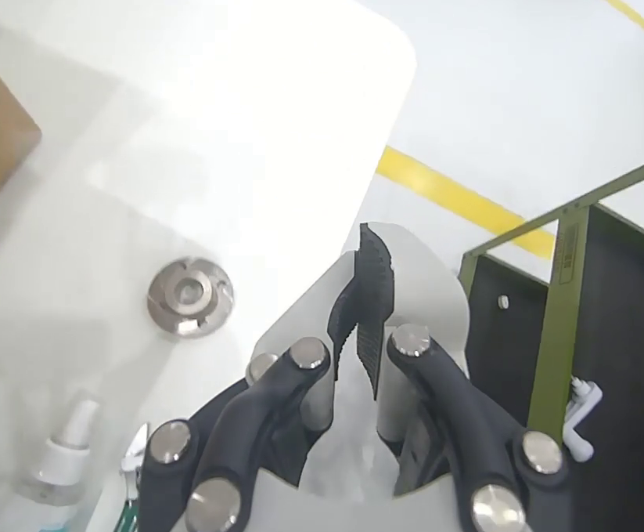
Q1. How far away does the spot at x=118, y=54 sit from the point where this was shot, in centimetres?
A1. about 31.6 centimetres

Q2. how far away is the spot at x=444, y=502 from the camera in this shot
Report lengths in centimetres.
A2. about 6.0 centimetres

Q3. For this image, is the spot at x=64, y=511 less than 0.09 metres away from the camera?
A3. no

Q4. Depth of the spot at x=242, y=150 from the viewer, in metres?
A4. about 0.315 metres

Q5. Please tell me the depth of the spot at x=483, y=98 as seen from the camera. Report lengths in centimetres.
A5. about 119.3 centimetres

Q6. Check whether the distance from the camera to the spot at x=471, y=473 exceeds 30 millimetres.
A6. yes

